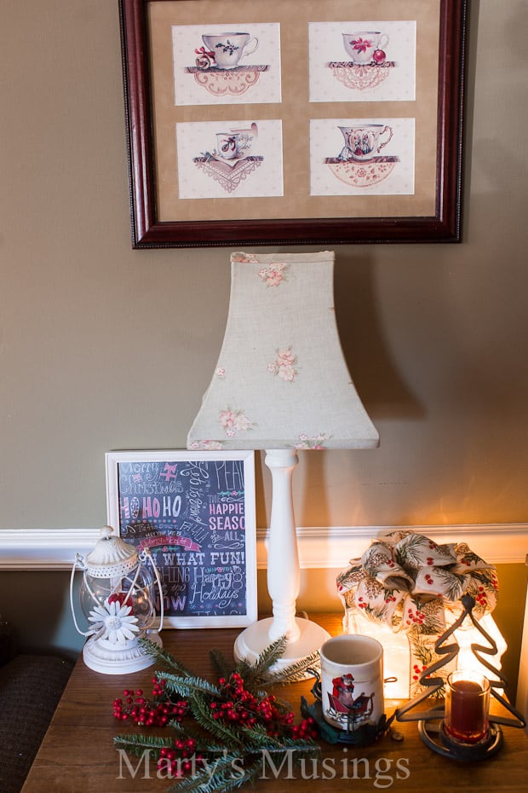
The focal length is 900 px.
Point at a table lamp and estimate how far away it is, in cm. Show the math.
Location: (283, 412)
Edges: (283, 255), (283, 664)
Span in the image = 664 − 255 = 409 px
Physical span ≈ 50.5 cm
Depth = focal length × physical span / span in the image = 900 × 50.5 / 409 = 111.1 cm
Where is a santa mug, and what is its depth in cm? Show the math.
Location: (352, 681)
Edges: (351, 633), (352, 732)
Span in the image = √((352 − 351)² + (732 − 633)²) = 99 px
Physical span ≈ 11.7 cm
Depth = focal length × physical span / span in the image = 900 × 11.7 / 99 = 106.4 cm
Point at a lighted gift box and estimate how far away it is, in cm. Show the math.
Location: (417, 604)
Edges: (349, 566), (504, 651)
Span in the image = √((504 − 349)² + (651 − 566)²) = 177 px
Physical span ≈ 23.1 cm
Depth = focal length × physical span / span in the image = 900 × 23.1 / 177 = 117.5 cm
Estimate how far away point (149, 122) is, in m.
1.259
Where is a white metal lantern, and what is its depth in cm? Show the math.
Location: (117, 604)
Edges: (109, 526), (121, 673)
Span in the image = √((121 − 109)² + (673 − 526)²) = 147 px
Physical span ≈ 20.3 cm
Depth = focal length × physical span / span in the image = 900 × 20.3 / 147 = 124.3 cm
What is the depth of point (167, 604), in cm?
134.2
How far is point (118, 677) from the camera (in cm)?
121.5
